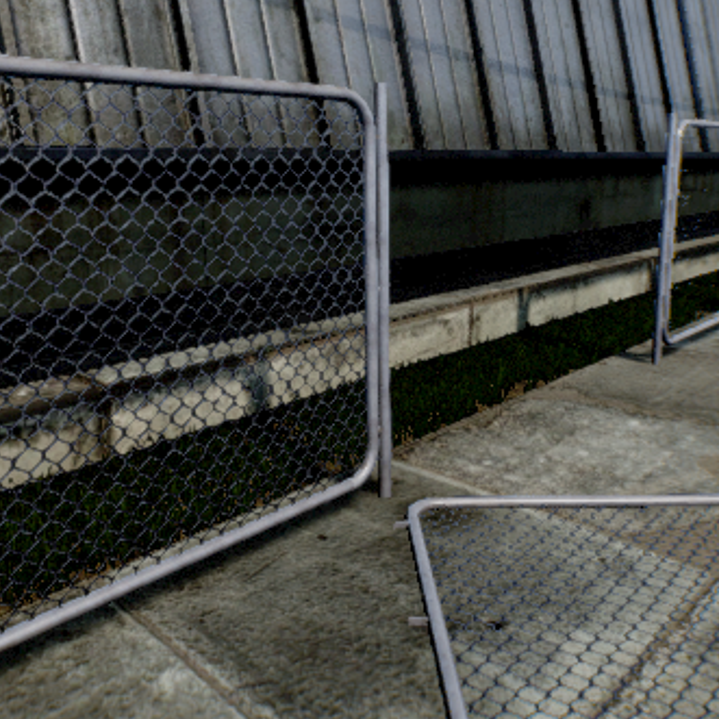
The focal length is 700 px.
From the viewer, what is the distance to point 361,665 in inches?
104

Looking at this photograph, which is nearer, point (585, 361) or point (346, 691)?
point (346, 691)

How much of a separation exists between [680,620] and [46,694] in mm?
2423

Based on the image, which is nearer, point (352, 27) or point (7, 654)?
point (7, 654)

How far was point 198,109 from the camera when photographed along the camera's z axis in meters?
5.44

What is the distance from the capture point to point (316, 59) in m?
6.41

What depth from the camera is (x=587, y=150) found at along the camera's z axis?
34.1 ft

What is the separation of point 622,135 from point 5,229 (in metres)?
9.82

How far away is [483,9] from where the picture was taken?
28.6 feet

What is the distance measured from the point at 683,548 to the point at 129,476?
306cm

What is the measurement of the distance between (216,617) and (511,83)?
26.7 ft

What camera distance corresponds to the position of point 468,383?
5.83 metres

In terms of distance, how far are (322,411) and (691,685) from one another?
332 cm

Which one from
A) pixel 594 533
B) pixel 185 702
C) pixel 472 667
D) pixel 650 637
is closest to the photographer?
pixel 185 702

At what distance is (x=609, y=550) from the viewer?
11.3ft

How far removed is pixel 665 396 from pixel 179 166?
4270 millimetres

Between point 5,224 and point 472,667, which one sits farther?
point 5,224

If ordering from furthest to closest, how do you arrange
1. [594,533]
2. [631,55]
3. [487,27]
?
[631,55] > [487,27] > [594,533]

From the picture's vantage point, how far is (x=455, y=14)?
827 cm

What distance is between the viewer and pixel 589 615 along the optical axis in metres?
2.95

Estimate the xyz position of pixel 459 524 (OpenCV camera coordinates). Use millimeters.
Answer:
(494, 834, 3677)

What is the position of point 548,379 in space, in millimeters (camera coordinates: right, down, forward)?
(1711, 159, 6605)

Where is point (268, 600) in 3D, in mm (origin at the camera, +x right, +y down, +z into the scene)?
(-402, 1021, 3014)
